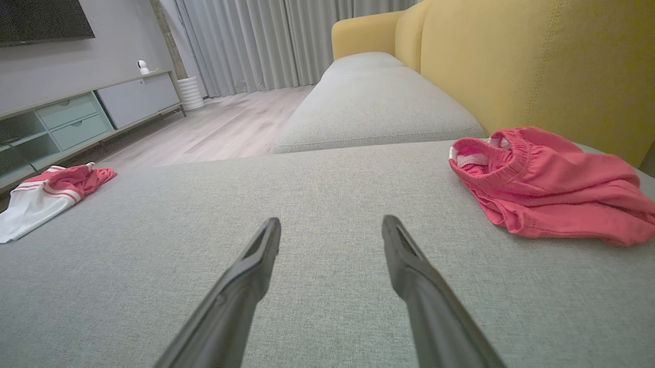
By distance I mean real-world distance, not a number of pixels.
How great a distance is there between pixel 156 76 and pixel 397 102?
2734 mm

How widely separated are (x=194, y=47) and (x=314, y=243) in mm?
4328

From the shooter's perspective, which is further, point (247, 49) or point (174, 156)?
point (247, 49)

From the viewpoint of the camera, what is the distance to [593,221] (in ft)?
0.689

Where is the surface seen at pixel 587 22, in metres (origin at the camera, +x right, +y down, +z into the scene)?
(0.442, -0.311, 0.395)

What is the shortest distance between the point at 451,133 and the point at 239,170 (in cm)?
48.0

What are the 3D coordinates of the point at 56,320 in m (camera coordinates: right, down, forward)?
(-0.261, 0.111, 0.226)

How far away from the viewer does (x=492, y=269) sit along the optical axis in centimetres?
20.5

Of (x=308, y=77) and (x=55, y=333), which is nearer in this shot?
(x=55, y=333)

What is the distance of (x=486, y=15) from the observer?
61.5 centimetres

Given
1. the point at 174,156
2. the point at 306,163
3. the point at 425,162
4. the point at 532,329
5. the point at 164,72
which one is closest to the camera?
the point at 532,329

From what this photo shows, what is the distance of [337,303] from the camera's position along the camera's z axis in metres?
0.201

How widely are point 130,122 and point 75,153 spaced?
0.560m

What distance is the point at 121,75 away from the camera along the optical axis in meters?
2.418

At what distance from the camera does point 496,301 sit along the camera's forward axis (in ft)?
0.605

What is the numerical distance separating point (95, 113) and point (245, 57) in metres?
2.206

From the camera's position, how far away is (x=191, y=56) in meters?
3.477

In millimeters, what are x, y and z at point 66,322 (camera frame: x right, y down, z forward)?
(-245, 111, 223)

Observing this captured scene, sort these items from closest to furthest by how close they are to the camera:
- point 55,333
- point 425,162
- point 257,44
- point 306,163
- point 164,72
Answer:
point 55,333, point 425,162, point 306,163, point 164,72, point 257,44

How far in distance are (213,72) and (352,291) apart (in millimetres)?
4309

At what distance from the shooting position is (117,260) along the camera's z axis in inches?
10.80

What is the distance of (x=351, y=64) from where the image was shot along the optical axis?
1716 mm
